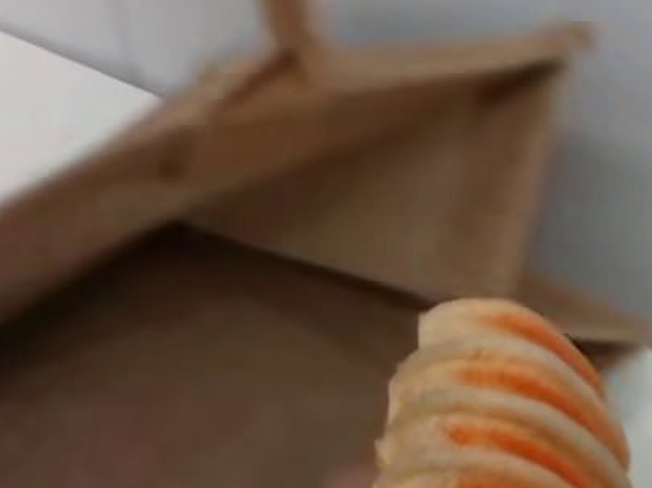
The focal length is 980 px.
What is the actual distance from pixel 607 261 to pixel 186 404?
0.171 m

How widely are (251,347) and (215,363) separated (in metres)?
0.014

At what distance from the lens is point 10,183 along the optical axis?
1.573 ft

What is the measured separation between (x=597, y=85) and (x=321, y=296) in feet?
0.393

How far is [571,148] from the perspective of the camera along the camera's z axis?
1.193ft

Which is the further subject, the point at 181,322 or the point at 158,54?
the point at 158,54

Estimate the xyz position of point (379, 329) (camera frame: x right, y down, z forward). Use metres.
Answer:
(0.019, 0.030, 0.342)

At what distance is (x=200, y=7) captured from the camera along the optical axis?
47.7 cm

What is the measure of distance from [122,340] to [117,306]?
0.018 m

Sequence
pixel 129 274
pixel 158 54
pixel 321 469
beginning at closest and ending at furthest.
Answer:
pixel 321 469
pixel 129 274
pixel 158 54

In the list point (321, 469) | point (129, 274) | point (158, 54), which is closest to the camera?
point (321, 469)

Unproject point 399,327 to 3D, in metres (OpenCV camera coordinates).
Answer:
(0.025, 0.029, 0.342)

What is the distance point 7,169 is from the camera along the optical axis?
1.602 feet

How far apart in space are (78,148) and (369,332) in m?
0.227

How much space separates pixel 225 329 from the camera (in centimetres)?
34.6

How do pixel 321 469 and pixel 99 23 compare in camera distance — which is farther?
pixel 99 23

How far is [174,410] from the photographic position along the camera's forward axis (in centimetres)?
31.7

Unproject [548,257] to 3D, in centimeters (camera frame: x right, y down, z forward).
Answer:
(8.8, 0.6, 39.7)

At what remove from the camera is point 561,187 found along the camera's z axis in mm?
375

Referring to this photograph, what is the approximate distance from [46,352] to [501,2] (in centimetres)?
20.1

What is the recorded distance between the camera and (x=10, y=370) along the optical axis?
1.113 feet

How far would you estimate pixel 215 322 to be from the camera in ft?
1.145

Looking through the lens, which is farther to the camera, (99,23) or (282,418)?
(99,23)
